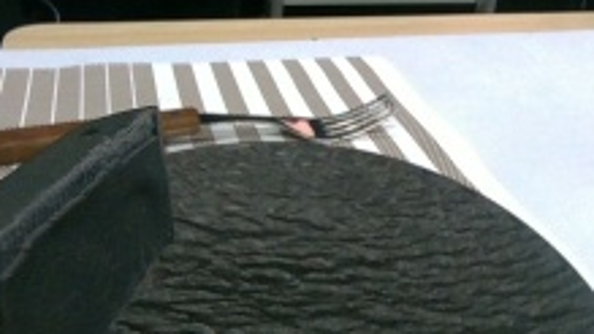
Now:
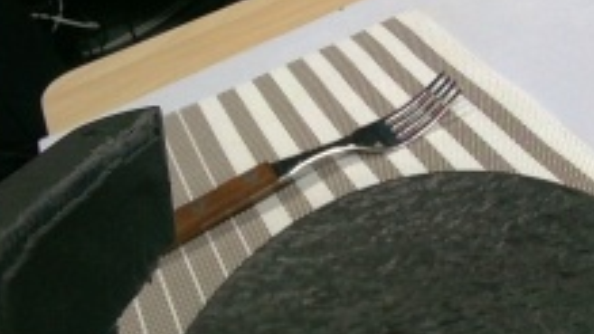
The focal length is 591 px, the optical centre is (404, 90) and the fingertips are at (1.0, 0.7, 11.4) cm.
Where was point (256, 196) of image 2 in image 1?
[172, 132]
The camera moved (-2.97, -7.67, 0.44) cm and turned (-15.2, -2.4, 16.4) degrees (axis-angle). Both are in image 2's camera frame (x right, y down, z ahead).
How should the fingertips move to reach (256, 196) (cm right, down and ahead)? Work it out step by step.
Same point in image 1: (172, 132)
Lens distortion: small
Corrected for the turn = (172, 132) rotated by (15.2, 2.4, -16.4) degrees = (198, 37)
Parallax in y = 37 - 196 = -159 px
Pixels from centre = 37 - 90 = -53 px
Depth = (focal length · move down - pixels from centre · move ahead) / parallax = (591 · (-7.67) - (-53) · 0.44) / (-159) = (-4532.97 - (-23.32)) / (-159) = -4509.65 / (-159) = 28.4 cm
Right of the camera = (x - centre x) · depth / focal length = (256 - 404) · 28.4 / 591 = -7.1 cm
Down from the camera = (y - centre y) · depth / focal length = (196 - 90) · 28.4 / 591 = 5.1 cm
Offset = (right, down, depth) - fingertips = (-7.1, 5.1, 28.4) - (1.0, 0.7, 11.4) = (-8.1, 4.4, 17.0) cm
Between the fingers? no
